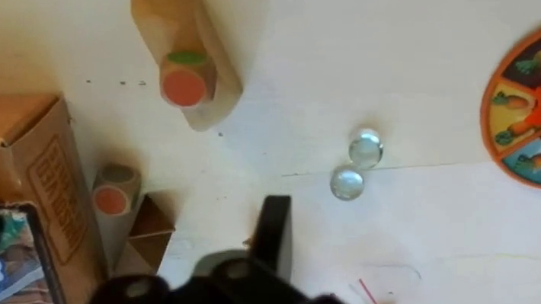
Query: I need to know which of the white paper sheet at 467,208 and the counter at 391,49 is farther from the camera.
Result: The white paper sheet lies farther out.
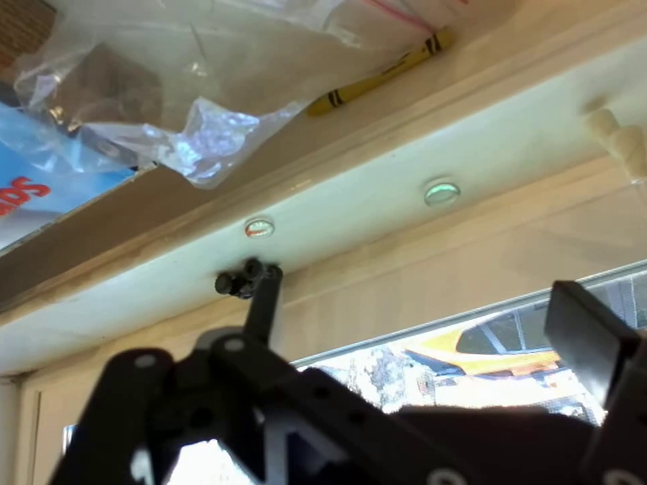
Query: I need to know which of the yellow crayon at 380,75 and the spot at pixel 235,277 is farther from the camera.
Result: The spot at pixel 235,277 lies farther out.
